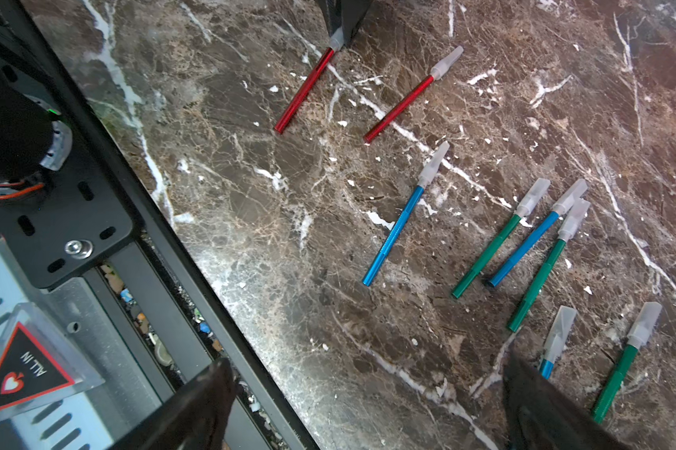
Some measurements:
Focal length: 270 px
Is my end effector aligned on the red carving knife @ (x=303, y=92) inside 4 centimetres?
a. No
b. Yes
Answer: a
What depth would a depth sensor at the camera report for the red carving knife @ (x=303, y=92)?
a. 41 centimetres
b. 25 centimetres
c. 15 centimetres
Answer: b
